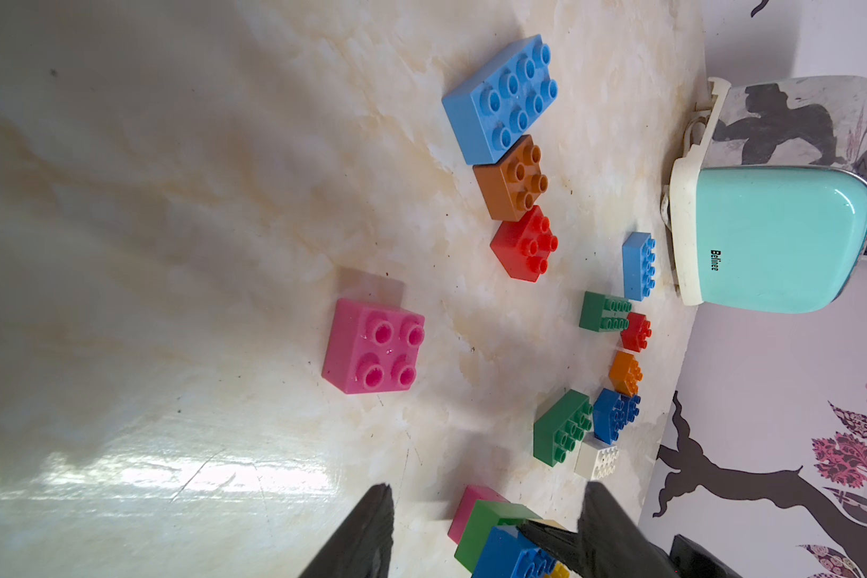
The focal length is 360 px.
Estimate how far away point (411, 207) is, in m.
0.159
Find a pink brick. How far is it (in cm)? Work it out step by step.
Location: (378, 334)
Endpoints: (329, 342), (416, 360)
Size in the image = √((416 - 329)² + (360 - 342)²) = 89 px
True size ≈ 3.5 cm
Depth = focal length · true size / size in the image = 360 · 3.5 / 89 = 14.2 cm
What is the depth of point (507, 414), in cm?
25.3
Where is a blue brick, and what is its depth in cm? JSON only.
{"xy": [498, 102], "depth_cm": 16.0}
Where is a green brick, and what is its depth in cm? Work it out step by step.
Location: (562, 427)
Endpoints: (534, 456), (589, 399)
Size in the image = √((589 - 534)² + (456 - 399)²) = 79 px
True size ≈ 6.9 cm
Depth = focal length · true size / size in the image = 360 · 6.9 / 79 = 31.4 cm
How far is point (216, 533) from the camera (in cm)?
12.3
